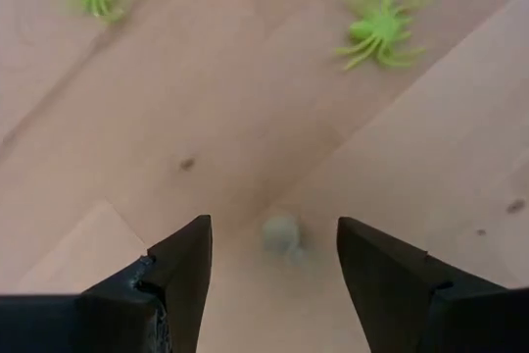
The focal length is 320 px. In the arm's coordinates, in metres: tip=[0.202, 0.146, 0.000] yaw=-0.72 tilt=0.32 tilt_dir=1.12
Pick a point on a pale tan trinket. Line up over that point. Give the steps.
Pale tan trinket: pixel (279, 233)
Going straight down, the gripper lands at: (270, 228)
Offset right in the picture ~ 0.004 m
Offset up in the picture ~ -0.002 m
Picture right, in the arm's axes = (cos(yaw), sin(yaw)) = (cos(-0.72), sin(-0.72)) = (0.752, -0.659)
Picture up, in the arm's axes = (-sin(yaw), cos(yaw)) = (0.659, 0.752)
Move = offset right * picture right + offset up * picture up = 0.004 * (0.752, -0.659) + (-0.002) * (0.659, 0.752) = (0.002, -0.004) m
New position = tip + move = (0.202, 0.146) + (0.002, -0.004) = (0.204, 0.142) m
Distance to move = sqrt(0.002**2 + (-0.004)**2) = 0.004 m
Already lined up (within 0.02 m)? 0.004 < 0.02, so yes
